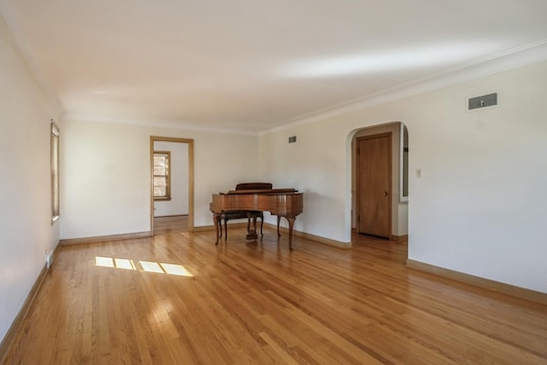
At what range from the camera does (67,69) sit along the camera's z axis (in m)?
3.26

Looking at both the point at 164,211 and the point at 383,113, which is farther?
the point at 164,211

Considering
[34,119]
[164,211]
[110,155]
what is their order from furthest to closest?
[164,211] > [110,155] > [34,119]

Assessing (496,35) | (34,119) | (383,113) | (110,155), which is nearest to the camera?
(496,35)

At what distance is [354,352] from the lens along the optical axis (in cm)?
199

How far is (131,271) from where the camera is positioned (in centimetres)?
378

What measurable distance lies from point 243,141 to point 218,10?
524 centimetres

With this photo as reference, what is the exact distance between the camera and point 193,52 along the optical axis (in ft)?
9.34

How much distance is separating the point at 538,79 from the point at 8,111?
187 inches

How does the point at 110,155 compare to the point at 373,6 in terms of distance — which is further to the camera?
the point at 110,155

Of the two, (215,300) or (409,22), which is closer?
(409,22)

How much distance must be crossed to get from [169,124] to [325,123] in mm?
3416

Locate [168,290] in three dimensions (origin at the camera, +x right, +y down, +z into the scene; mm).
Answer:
(-1154, 1194, 3119)

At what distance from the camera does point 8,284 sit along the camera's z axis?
217cm

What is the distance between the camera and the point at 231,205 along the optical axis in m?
5.01

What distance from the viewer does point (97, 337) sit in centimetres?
222

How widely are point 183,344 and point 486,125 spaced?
373 cm

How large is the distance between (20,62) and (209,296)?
2.85 metres

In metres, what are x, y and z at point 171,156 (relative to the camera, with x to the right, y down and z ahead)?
(-3.37, -0.85, 9.45)

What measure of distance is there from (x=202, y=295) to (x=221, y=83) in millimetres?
2604

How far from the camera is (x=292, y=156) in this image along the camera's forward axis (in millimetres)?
6344

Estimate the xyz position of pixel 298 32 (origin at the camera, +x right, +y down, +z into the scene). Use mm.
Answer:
(219, -1298, 2475)

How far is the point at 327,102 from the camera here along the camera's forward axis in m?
4.74
